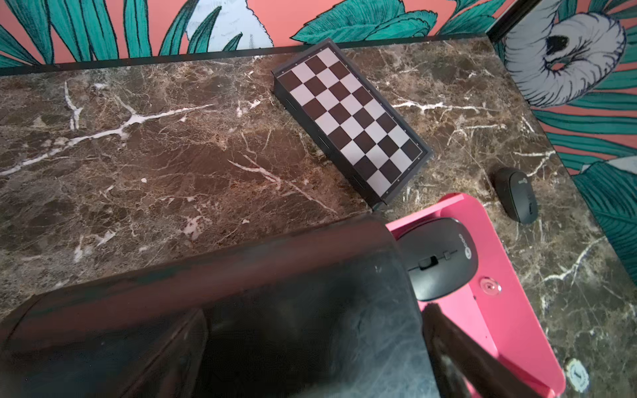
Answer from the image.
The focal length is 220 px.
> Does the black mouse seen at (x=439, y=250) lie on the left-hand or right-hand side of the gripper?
Right
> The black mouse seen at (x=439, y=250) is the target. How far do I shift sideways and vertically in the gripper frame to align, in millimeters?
104 millimeters to the right, 34 millimeters down
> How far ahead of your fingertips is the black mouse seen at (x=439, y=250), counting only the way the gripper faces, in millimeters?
About 81 millimeters
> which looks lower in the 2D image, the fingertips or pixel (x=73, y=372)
Pixel (x=73, y=372)
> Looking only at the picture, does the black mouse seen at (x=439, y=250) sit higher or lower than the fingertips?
Higher
